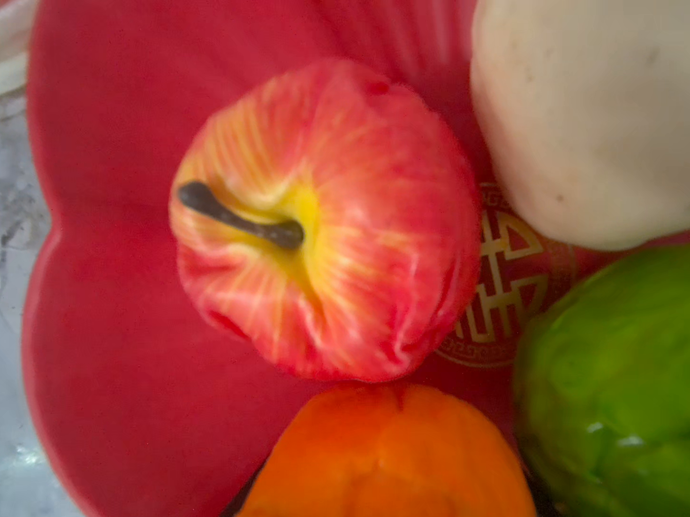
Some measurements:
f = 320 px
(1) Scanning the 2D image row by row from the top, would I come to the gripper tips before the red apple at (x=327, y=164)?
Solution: No.
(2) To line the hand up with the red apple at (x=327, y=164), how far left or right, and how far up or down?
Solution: You'd go 0.4 in left and 3.2 in up.
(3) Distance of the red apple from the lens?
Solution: About 2.0 in.
